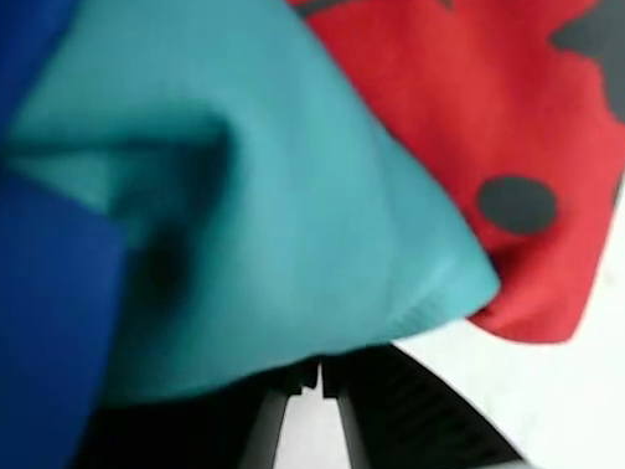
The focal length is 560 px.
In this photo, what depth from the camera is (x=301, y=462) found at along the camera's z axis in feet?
0.309

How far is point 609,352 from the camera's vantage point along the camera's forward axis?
0.082m

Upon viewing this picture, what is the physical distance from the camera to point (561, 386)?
0.280ft

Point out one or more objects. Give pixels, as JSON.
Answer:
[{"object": "blue shirt", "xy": [25, 312]}, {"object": "red shirt", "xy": [506, 77]}, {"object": "teal shirt", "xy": [272, 214]}]

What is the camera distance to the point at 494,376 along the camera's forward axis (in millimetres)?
87

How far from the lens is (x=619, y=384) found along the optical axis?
0.085 m
